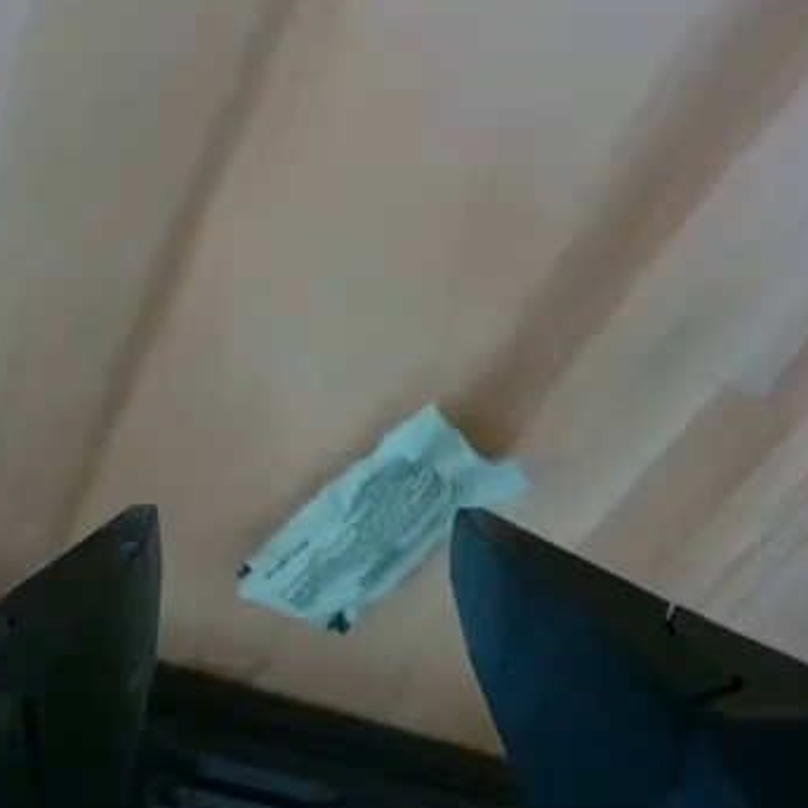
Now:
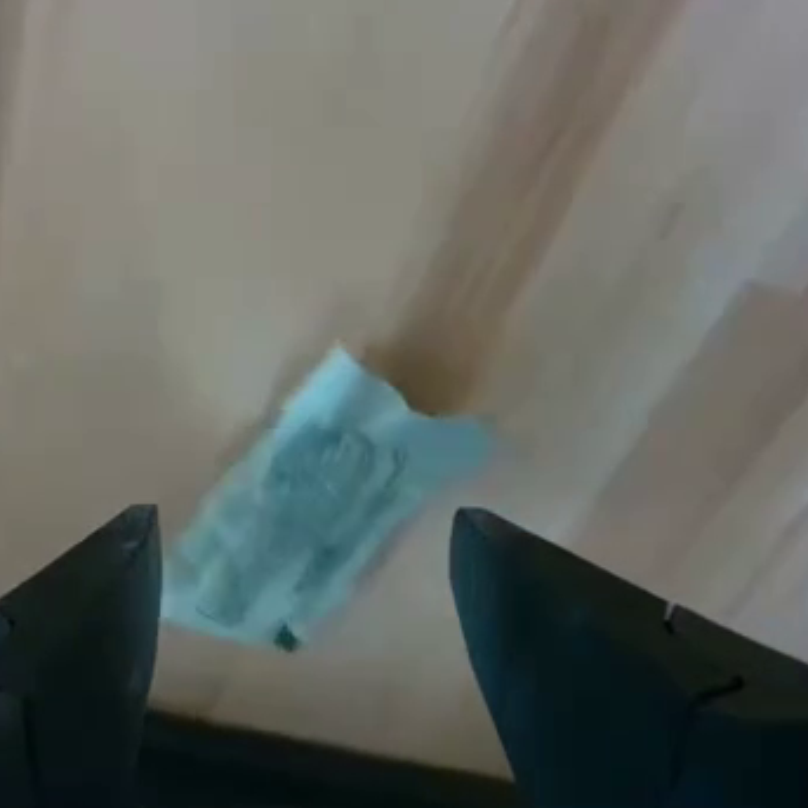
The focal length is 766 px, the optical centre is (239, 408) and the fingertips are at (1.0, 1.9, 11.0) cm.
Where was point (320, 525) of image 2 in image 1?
[390, 534]
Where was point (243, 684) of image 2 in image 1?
[292, 658]
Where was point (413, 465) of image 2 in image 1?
[465, 493]
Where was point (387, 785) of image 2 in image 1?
[399, 749]
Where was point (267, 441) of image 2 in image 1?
[361, 468]
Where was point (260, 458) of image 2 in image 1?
[353, 480]
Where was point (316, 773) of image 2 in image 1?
[344, 735]
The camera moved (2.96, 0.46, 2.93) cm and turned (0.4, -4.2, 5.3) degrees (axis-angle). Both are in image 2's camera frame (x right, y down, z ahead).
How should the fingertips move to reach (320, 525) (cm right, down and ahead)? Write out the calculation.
Same point in image 1: (390, 534)
Lens distortion: small
With the camera's turn undone = (390, 534) rotated by (-0.4, 4.2, -5.3) degrees = (461, 524)
Shift in x = 461 − 320 = 141 px
Pixels from centre = 461 − 239 = 222 px
Depth = (focal length × move right − pixels from centre × move ahead) / shift = (766 × 2.96 − 222 × 2.93) / 141 = (2267.36 − 650.46) / 141 = 1616.9 / 141 = 11.5 cm
Right of the camera = (x − centre x) × depth / focal length = (320 − 239) × 11.5 / 766 = 1.2 cm
Down from the camera = (y − centre y) × depth / focal length = (525 − 408) × 11.5 / 766 = 1.8 cm
From the fingertips = (right, down, depth) − fingertips = (1.2, 1.8, 11.5) − (1.0, 1.9, 11.0) = (0.2, -0.1, 0.5) cm
Between the fingers? maybe
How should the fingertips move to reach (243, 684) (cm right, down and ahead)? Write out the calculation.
Same point in image 1: (292, 658)
Lens distortion: small
With the camera's turn undone = (292, 658) rotated by (-0.4, 4.2, -5.3) degrees = (372, 658)
Shift in x = 372 − 243 = 129 px
Pixels from centre = 372 − 239 = 133 px
Depth = (focal length × move right − pixels from centre × move ahead) / shift = (766 × 2.96 − 133 × 2.93) / 129 = (2267.36 − 389.69) / 129 = 1877.67 / 129 = 14.6 cm
Right of the camera = (x − centre x) × depth / focal length = (243 − 239) × 14.6 / 766 = 0.1 cm
Down from the camera = (y − centre y) × depth / focal length = (684 − 408) × 14.6 / 766 = 5.3 cm
From the fingertips = (right, down, depth) − fingertips = (0.1, 5.3, 14.6) − (1.0, 1.9, 11.0) = (-0.9, 3.4, 3.6) cm
Between the fingers? no
